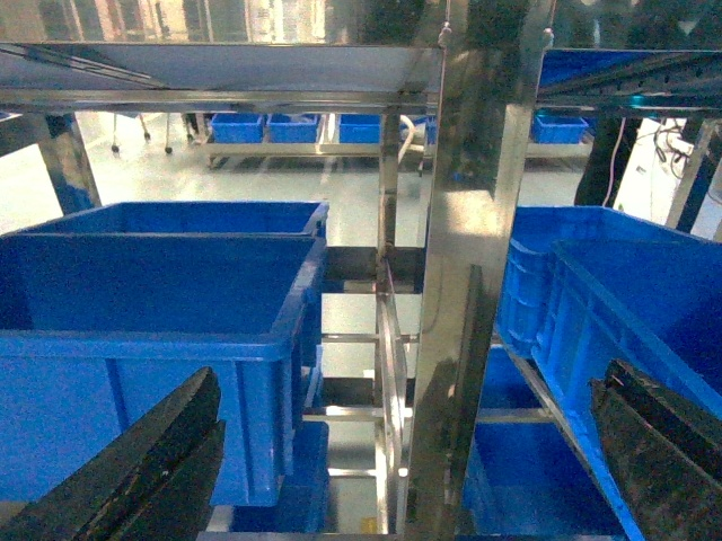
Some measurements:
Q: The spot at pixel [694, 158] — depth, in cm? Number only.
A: 93.5
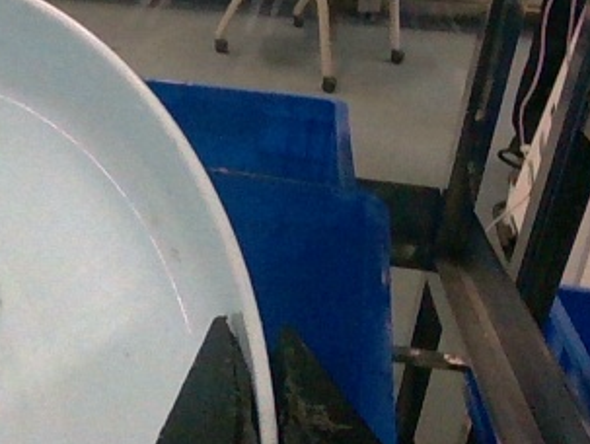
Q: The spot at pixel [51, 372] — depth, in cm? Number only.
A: 11.2
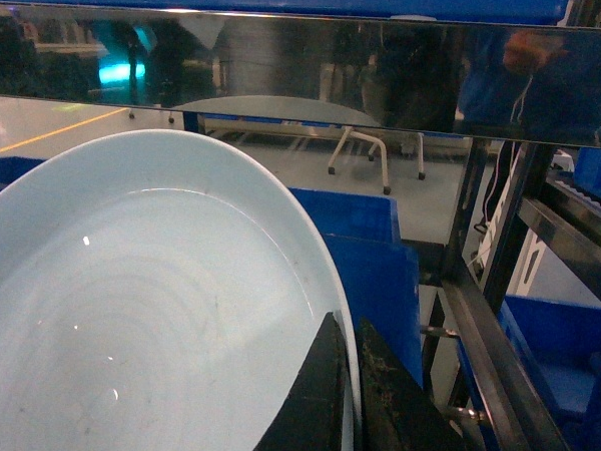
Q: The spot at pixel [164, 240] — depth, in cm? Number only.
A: 13.5
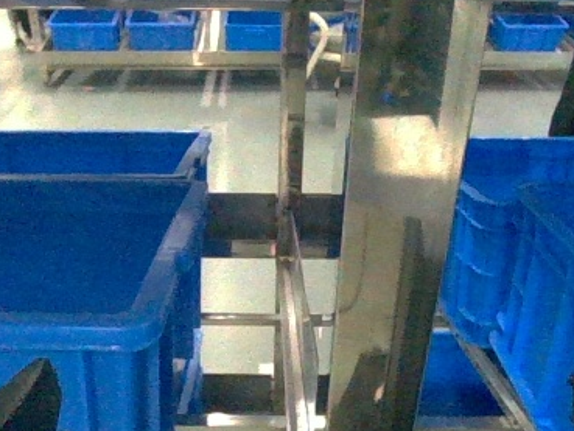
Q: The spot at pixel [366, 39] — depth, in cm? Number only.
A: 18.3
